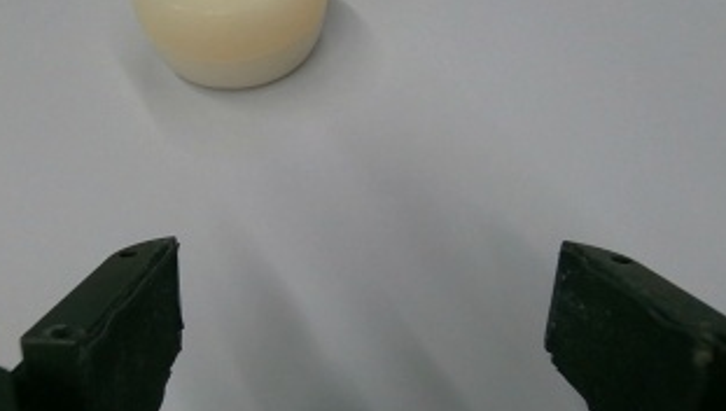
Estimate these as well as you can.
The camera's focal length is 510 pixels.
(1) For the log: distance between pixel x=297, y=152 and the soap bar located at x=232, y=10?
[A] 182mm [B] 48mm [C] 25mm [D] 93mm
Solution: B
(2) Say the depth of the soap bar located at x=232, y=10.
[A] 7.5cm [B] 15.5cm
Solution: B
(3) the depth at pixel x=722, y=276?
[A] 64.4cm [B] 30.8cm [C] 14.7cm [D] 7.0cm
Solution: C
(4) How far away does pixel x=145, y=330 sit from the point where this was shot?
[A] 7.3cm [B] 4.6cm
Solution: A
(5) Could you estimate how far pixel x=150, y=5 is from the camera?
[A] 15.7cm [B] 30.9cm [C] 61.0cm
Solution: A
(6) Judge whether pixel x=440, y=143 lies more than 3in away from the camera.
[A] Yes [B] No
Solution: A
